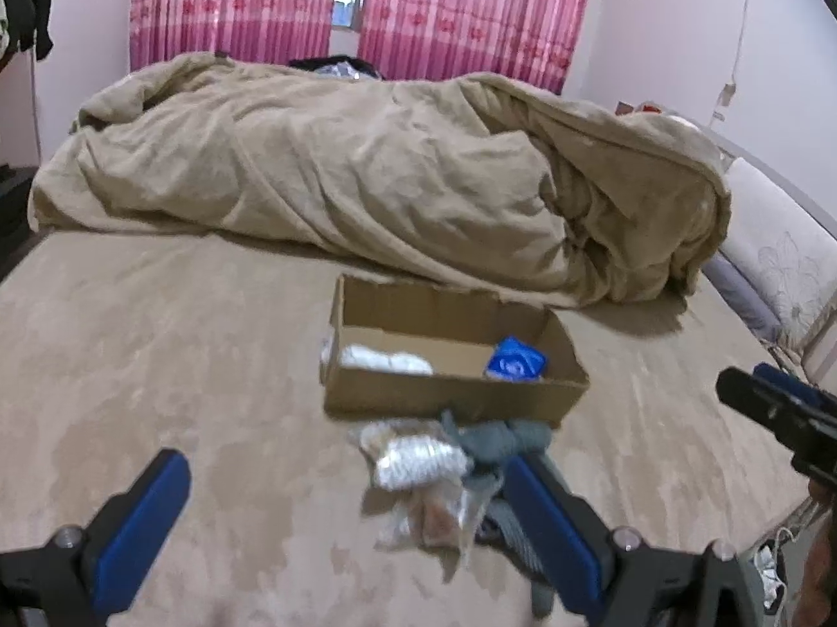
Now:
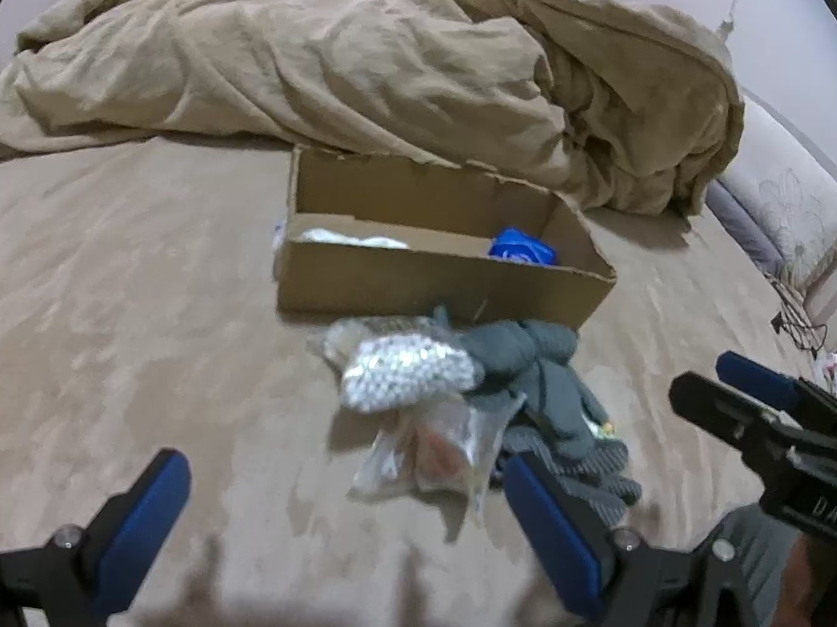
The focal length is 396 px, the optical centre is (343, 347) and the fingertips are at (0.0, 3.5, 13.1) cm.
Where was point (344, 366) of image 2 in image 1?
[376, 457]
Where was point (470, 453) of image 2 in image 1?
[460, 519]
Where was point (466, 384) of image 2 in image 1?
[460, 472]
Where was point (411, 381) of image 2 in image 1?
[422, 470]
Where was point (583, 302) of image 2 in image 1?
[562, 403]
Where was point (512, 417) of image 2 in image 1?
[494, 494]
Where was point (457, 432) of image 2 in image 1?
[452, 504]
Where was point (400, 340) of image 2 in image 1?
[416, 441]
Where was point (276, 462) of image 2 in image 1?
[323, 521]
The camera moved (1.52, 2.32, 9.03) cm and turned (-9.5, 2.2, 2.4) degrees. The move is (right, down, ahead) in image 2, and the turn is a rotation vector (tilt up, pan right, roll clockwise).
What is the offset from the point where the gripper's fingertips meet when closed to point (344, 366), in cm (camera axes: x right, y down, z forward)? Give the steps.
Match in image 1: (376, 457)
Lens distortion: too large to triangulate
Estimated depth ≈ 24.7 cm
Right of the camera = (x - centre x) × depth / focal length = (344 - 343) × 24.7 / 396 = 0.1 cm
Down from the camera = (y - centre y) × depth / focal length = (366 - 347) × 24.7 / 396 = 1.2 cm
Offset = (right, down, depth) - fingertips = (0.1, 1.2, 24.7) - (0.0, 3.5, 13.1) = (0.1, -2.3, 11.6) cm
Between the fingers? no
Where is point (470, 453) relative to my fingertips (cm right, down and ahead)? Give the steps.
Match in image 1: (460, 519)
Lens distortion: too large to triangulate
Estimated depth ≈ 18.8 cm
Right of the camera ≈ 6.4 cm
Down from the camera ≈ 5.4 cm
Offset = (right, down, depth) - fingertips = (6.4, 5.4, 18.8) - (0.0, 3.5, 13.1) = (6.4, 1.9, 5.7) cm
Between the fingers? no
